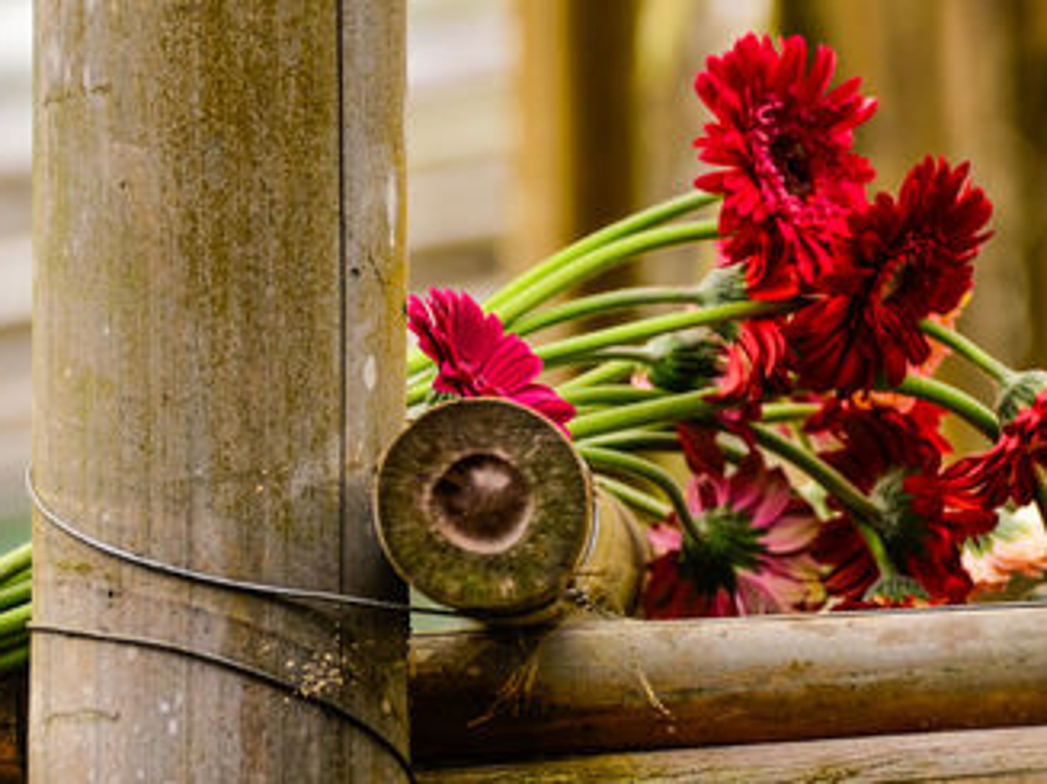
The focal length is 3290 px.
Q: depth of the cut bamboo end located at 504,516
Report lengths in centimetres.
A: 117.4 centimetres
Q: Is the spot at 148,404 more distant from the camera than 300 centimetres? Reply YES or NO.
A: NO
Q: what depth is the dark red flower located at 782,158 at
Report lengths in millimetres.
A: 1302 millimetres
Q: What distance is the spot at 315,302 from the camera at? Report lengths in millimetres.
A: 1197 millimetres
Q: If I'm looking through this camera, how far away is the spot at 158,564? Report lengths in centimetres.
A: 118.7 centimetres
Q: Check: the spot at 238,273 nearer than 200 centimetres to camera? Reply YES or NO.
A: YES
